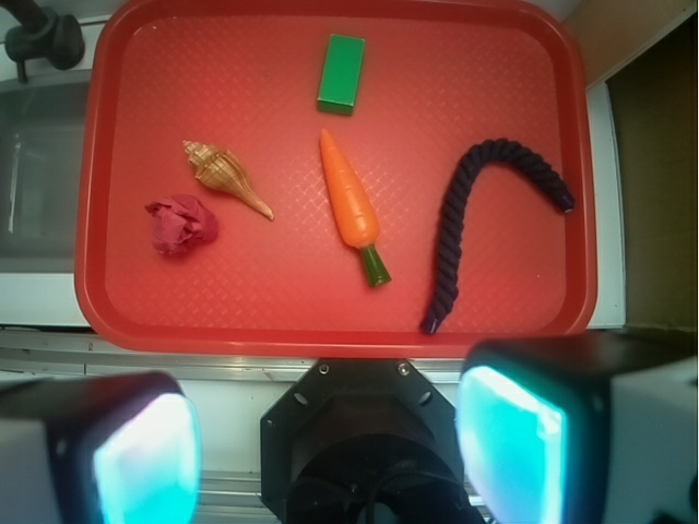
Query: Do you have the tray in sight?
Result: yes
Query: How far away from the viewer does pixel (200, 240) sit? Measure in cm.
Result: 27.6 cm
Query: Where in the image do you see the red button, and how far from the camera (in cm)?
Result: no red button in this image
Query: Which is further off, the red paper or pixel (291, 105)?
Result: pixel (291, 105)
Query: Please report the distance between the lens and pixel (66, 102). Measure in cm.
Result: 29.4 cm
